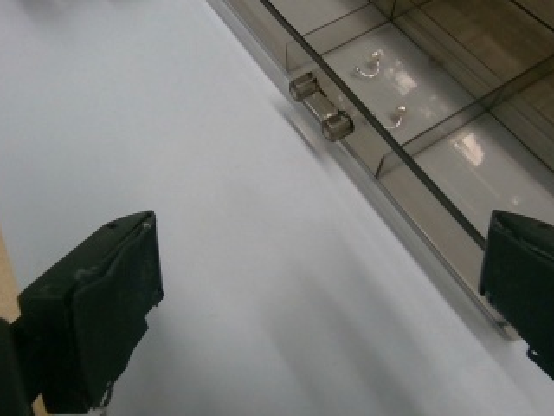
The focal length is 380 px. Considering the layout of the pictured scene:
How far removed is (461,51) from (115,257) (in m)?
0.195

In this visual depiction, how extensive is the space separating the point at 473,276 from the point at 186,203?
11.6 centimetres

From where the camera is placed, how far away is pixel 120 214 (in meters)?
0.160

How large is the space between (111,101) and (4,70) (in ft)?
0.205

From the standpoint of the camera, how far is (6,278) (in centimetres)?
17.0

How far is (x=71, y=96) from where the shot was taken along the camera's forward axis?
0.614 ft

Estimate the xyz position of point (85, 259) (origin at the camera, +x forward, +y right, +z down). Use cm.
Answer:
(7.0, -3.5, 0.9)

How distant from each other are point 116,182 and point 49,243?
3.6 cm

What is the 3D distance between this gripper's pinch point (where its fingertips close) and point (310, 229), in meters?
0.042

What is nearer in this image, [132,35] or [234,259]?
[234,259]

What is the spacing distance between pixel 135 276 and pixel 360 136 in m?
0.107

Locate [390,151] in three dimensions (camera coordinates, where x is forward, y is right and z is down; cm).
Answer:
(13.7, 4.2, -2.1)

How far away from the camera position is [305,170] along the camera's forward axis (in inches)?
6.50

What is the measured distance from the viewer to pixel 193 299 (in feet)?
0.473

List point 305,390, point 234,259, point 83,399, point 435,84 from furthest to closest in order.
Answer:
point 435,84, point 234,259, point 305,390, point 83,399

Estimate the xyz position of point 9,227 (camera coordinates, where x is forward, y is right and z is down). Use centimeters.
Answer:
(15.9, -11.1, 0.8)

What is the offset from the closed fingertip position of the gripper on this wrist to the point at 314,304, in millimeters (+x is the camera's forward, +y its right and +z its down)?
(29, 2, 30)

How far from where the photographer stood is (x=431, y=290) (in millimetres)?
142

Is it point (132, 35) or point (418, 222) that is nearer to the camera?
point (418, 222)

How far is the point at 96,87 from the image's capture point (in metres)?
0.189

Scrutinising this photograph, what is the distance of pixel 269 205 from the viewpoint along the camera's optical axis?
6.26 inches

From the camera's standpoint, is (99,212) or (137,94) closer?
(99,212)

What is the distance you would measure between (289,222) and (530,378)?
103 mm

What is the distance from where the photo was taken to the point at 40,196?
0.165m

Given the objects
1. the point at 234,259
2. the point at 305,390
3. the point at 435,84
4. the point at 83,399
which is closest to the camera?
the point at 83,399

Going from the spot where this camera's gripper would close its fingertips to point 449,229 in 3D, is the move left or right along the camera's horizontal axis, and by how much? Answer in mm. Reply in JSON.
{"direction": "right", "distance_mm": 48}

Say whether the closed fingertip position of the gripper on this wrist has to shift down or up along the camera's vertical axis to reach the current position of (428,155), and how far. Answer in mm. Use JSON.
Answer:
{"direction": "up", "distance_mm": 30}
